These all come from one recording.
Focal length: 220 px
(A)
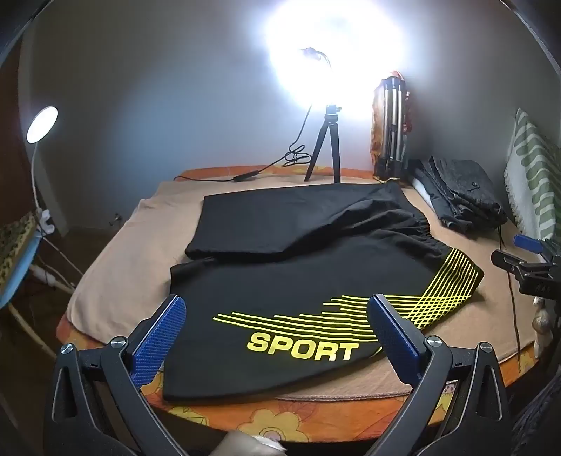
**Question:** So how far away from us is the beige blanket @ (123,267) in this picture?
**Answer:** 29 centimetres

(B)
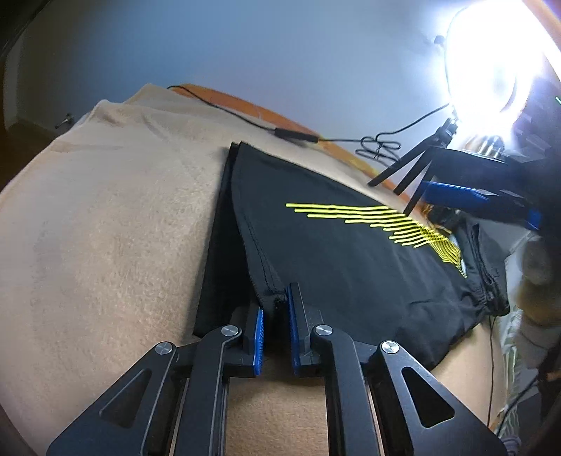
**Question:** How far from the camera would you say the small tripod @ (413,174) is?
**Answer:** 33 centimetres

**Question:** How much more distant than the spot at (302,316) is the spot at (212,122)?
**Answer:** 15 centimetres

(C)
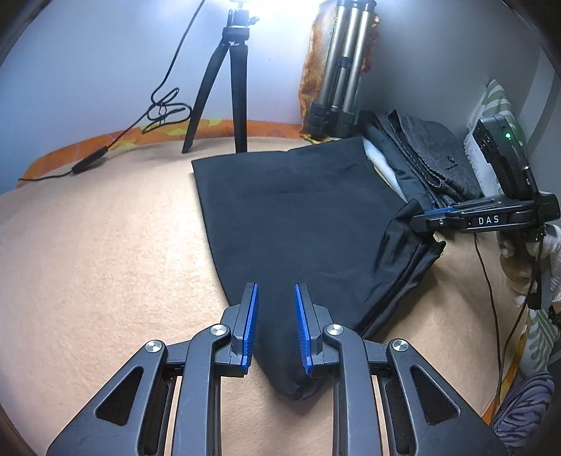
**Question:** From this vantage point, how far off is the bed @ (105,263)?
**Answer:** 14 centimetres

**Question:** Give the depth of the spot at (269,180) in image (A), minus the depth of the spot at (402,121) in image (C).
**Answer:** 21 centimetres

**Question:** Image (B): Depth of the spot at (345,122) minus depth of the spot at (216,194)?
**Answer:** 20 centimetres

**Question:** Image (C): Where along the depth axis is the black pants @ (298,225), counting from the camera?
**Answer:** 19 centimetres

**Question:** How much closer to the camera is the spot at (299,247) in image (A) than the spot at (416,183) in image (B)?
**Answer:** 9 centimetres

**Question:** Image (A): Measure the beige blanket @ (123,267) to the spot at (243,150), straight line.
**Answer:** 45 centimetres

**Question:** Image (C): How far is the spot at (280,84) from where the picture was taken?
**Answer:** 31 centimetres

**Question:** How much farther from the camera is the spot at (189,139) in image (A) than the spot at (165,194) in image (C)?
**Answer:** 36 centimetres

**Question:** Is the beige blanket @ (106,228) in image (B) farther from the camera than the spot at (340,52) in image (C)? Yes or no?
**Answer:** no

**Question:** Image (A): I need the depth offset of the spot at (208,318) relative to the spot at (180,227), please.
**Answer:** -15 centimetres

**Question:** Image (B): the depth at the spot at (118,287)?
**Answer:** 9 centimetres

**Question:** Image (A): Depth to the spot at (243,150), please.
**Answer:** 59 centimetres

